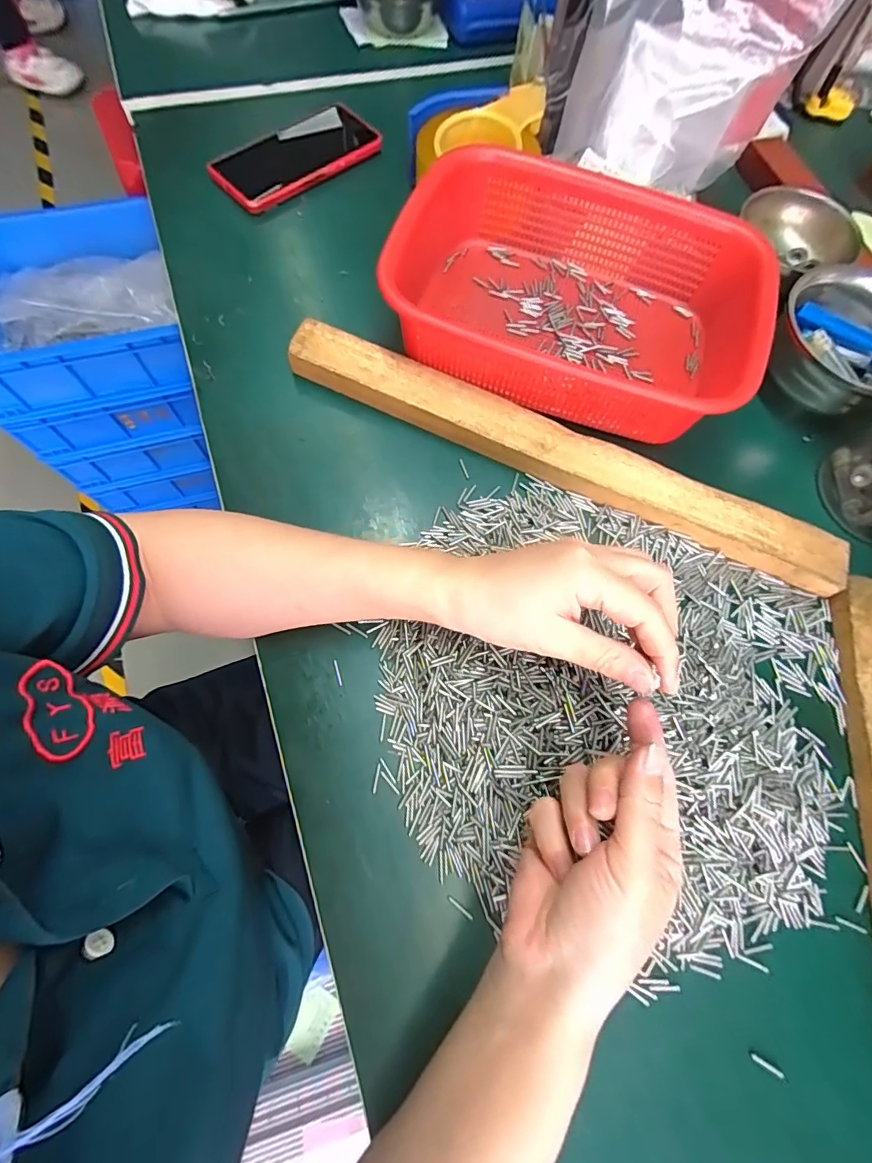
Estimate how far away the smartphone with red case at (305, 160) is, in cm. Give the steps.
Edge pixels: (226, 193), (371, 126)
True size ~ 16.2 cm
Size in the image = sqrt((371 - 226)**2 + (193 - 126)**2) = 160 px
Focal length ~ 480 px
Depth = focal length * true size / size in the image = 480 * 16.2 / 160 = 48.6 cm
